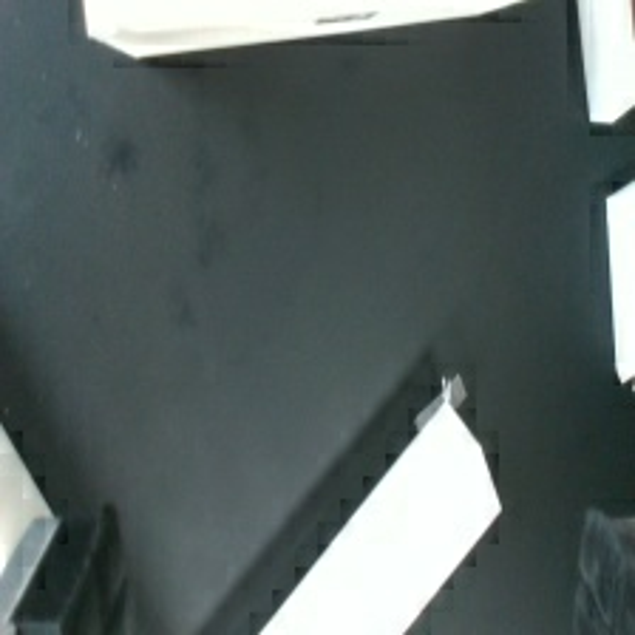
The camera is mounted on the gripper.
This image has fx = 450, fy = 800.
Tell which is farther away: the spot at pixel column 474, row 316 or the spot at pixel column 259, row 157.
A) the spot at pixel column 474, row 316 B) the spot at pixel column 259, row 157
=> A)
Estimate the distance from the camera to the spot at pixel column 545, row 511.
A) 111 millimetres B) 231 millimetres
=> B)
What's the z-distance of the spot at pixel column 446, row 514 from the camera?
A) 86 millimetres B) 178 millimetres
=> B)
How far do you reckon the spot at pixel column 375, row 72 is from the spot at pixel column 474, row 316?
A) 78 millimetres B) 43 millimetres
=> A)
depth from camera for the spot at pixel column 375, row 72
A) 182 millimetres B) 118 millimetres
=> A)
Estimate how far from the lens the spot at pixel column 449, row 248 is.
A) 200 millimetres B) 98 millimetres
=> A)
